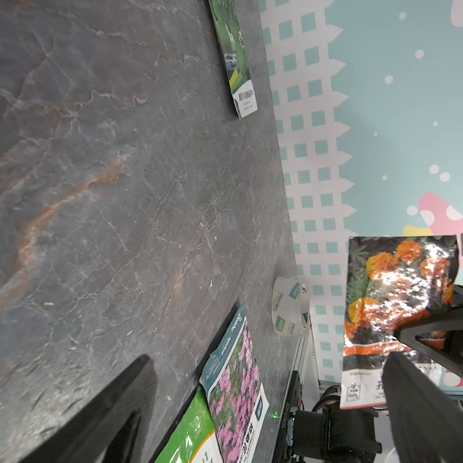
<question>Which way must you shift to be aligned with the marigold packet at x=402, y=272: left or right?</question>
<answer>right</answer>
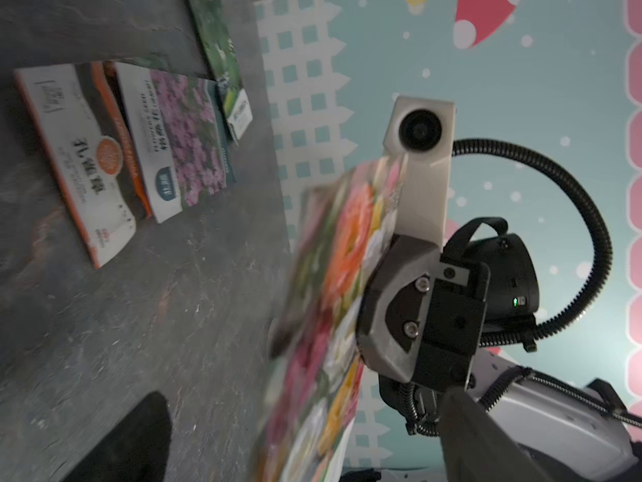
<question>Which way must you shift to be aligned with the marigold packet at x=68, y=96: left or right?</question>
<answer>left</answer>
